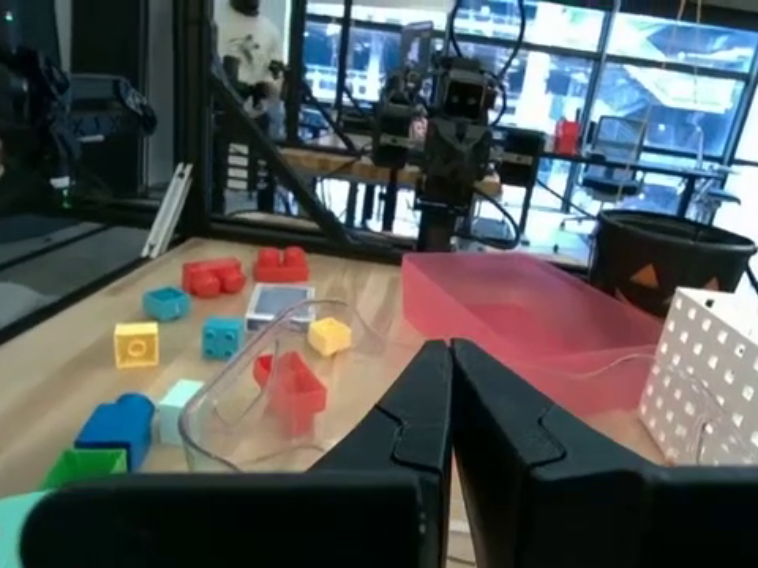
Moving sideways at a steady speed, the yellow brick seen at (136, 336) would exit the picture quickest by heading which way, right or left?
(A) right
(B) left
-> (B) left
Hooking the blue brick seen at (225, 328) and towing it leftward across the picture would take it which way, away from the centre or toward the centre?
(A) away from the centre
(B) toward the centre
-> (A) away from the centre
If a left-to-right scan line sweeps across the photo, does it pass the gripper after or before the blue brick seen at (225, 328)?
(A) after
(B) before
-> (A) after
